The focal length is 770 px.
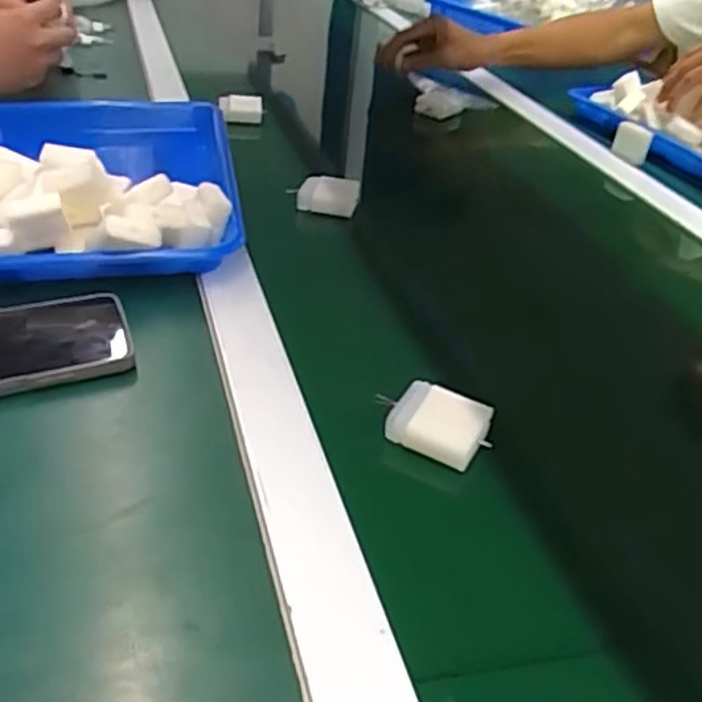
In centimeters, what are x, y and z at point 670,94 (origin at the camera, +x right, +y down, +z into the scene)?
(34.7, -27.9, 83.4)

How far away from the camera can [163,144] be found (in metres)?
0.761

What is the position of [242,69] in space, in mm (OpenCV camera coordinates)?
(-269, -697, 1863)

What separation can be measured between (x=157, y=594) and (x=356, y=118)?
4.466 feet

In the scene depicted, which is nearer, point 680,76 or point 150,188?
point 150,188

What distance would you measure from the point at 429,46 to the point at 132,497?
0.741 metres

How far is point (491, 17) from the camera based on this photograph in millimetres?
1117

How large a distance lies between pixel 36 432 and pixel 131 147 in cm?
41.3

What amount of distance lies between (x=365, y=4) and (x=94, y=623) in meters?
1.265

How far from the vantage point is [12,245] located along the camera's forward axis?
0.502 meters

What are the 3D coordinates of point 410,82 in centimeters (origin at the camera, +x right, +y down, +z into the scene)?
(7.7, -34.9, 98.6)

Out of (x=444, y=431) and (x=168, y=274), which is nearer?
(x=444, y=431)

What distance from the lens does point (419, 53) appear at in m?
0.946

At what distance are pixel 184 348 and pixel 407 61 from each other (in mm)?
623

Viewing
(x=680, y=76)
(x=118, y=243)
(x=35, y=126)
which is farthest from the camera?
(x=680, y=76)

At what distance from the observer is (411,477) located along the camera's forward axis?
1.424ft

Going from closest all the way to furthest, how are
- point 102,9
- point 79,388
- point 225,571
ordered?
point 225,571 < point 79,388 < point 102,9

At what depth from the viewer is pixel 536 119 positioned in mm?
929

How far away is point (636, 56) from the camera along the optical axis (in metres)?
1.046

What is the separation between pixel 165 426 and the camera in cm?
42.6

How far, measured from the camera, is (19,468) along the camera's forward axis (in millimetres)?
391

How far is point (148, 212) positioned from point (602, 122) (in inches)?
24.54

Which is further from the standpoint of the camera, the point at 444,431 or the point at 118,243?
the point at 118,243
